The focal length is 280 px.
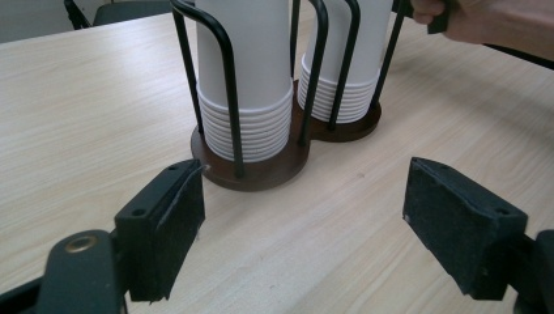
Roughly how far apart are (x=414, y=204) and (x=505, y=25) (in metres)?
0.298

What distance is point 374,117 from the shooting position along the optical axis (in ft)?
0.956

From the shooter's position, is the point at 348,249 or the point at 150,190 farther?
the point at 348,249

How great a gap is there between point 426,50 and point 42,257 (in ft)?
1.698

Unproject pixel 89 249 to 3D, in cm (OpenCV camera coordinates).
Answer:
(-4.0, 2.0, 6.0)

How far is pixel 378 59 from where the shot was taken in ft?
0.817

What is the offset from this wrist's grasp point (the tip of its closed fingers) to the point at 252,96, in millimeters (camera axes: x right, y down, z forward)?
(-26, -49, 81)

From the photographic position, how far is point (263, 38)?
0.568ft

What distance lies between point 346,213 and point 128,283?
178mm

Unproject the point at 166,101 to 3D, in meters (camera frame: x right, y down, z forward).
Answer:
(-0.121, -0.061, 0.310)

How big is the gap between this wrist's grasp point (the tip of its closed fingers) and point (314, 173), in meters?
0.135

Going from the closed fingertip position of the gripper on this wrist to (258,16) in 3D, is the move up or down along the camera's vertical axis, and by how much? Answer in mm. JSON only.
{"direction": "up", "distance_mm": 89}

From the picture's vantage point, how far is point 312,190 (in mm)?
234

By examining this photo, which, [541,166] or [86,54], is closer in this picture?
[541,166]

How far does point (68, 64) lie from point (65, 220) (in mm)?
246

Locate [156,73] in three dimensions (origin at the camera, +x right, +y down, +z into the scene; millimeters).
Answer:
(-150, -103, 349)

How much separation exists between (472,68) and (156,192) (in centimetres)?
47.2

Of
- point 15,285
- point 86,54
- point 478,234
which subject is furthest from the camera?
point 86,54

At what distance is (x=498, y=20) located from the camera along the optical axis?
0.281 m

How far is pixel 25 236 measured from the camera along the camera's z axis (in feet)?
0.638

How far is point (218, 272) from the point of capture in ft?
0.602

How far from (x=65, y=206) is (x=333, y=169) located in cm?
21.4

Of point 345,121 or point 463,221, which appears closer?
point 463,221

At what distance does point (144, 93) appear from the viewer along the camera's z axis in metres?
0.318

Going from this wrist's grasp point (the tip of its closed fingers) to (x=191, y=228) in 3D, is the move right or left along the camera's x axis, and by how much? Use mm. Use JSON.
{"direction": "left", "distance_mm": 36}

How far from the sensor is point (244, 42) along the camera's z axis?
17.1 centimetres

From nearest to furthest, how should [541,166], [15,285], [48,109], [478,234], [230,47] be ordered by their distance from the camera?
[478,234] < [230,47] < [15,285] < [541,166] < [48,109]
